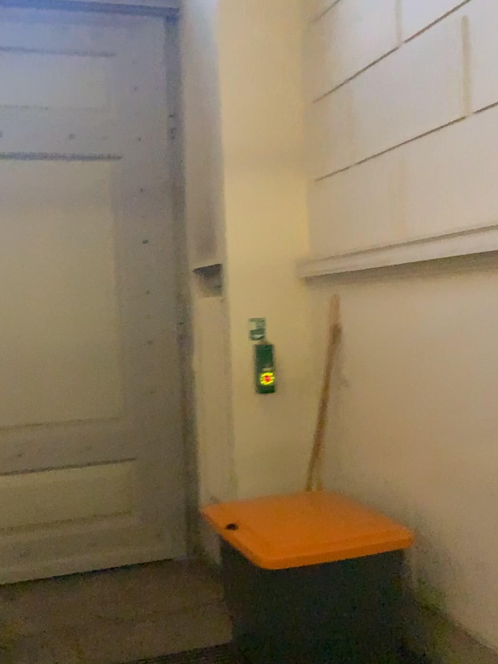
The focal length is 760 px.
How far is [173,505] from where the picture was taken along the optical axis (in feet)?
15.4

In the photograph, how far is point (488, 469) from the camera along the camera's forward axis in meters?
2.68

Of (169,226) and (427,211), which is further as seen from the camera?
(169,226)

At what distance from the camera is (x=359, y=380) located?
365cm

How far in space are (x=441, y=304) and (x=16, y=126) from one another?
9.07ft

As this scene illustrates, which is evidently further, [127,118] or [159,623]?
[127,118]

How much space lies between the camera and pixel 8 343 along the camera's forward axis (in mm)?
4404

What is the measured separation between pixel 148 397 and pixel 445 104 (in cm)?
257

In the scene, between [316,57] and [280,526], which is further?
[316,57]

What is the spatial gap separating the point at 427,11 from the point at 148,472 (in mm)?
3020

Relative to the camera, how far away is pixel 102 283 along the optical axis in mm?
4589

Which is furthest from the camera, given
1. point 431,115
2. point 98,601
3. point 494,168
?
point 98,601

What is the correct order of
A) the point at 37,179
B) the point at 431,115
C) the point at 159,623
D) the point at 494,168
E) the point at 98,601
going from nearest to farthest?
the point at 494,168 → the point at 431,115 → the point at 159,623 → the point at 98,601 → the point at 37,179

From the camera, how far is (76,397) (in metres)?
4.54

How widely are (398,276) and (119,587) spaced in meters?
2.38

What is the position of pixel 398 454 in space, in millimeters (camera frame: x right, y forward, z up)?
(645, 3292, -530)

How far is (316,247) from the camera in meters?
3.97

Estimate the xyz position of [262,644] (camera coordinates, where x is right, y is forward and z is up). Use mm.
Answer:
(52, 2838, -1175)

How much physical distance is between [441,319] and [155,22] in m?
2.80

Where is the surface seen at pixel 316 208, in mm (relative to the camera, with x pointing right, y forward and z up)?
(349, 3982, 641)

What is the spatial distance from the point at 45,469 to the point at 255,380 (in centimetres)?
142

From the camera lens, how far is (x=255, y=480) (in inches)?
163

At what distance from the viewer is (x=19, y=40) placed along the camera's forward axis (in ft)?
14.4
